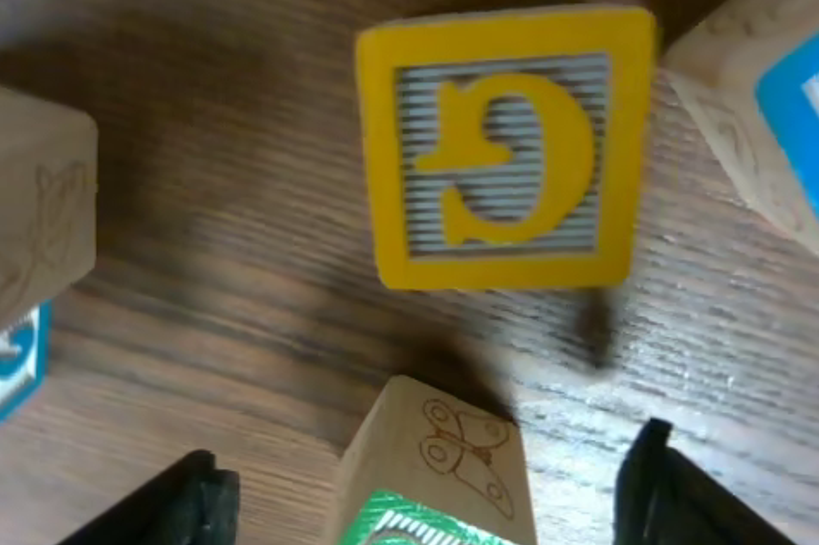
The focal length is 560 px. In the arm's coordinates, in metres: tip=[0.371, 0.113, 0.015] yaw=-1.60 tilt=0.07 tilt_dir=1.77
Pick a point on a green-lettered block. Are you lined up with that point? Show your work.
Green-lettered block: pixel (429, 506)
Spot straight below the gripper: (396, 485)
Gap right in the image ≈ 0.006 m
Gap up in the image ≈ 0.001 m
Image right, in the arm's axes = (cos(yaw), sin(yaw)) = (cos(-1.60), sin(-1.60)) = (-0.029, -1.000)
Image up, in the arm's axes = (-sin(yaw), cos(yaw)) = (1.000, -0.029)
Move = gap right × image right + gap up × image up = 0.006 × (-0.029, -1.000) + 0.001 × (1.000, -0.029) = (0.001, -0.006) m
New position = tip + move = (0.371, 0.113) + (0.001, -0.006) = (0.372, 0.107) m
Distance to move = √(0.001² + (-0.006)²) = 0.006 m
Lined up (within 0.02 m)? 0.006 < 0.02, so yes
